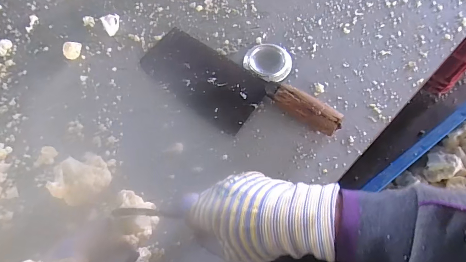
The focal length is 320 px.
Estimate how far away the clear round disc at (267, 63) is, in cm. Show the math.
Edges: (242, 63), (292, 63)
Real size ≈ 6.6 cm
Size in pixels = 292 - 242 = 50 px
Depth = focal length * real size / size in pixels = 320 * 6.6 / 50 = 42.2 cm
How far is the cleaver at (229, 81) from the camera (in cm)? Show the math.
Edges: (153, 46), (331, 135)
Real size ≈ 24.7 cm
Size in pixels = sqrt((331 - 153)^2 + (135 - 46)^2) = 199 px
Depth = focal length * real size / size in pixels = 320 * 24.7 / 199 = 39.7 cm
